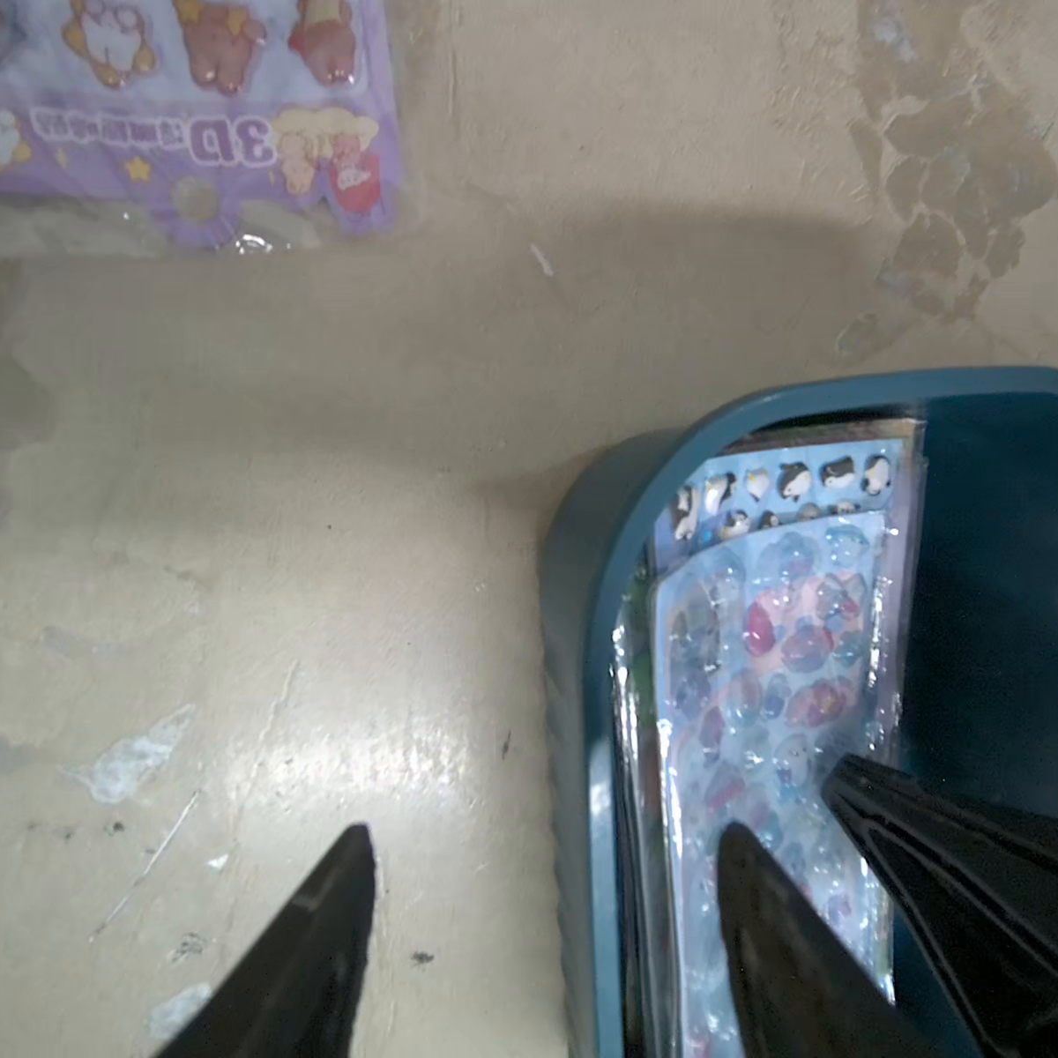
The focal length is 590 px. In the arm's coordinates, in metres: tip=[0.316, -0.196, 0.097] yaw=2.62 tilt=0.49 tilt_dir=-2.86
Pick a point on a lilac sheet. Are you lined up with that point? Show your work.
Lilac sheet: at (143, 121)
Spot straight below the gripper: (454, 666)
Gap right in the image: about -0.066 m
Gap up in the image: about 0.126 m
Image right, in the arm's axes = (cos(yaw), sin(yaw)) = (cos(2.62), sin(2.62)) = (-0.867, 0.498)
Image up, in the arm's axes = (-sin(yaw), cos(yaw)) = (-0.498, -0.867)
Move = gap right * image right + gap up * image up = -0.066 * (-0.867, 0.498) + 0.126 * (-0.498, -0.867) = (-0.006, -0.142) m
New position = tip + move = (0.316, -0.196) + (-0.006, -0.142) = (0.310, -0.338) m
Distance to move = sqrt((-0.006)^2 + (-0.142)^2) = 0.142 m
Lined up (within 0.02 m)? 0.142 >= 0.02, so no
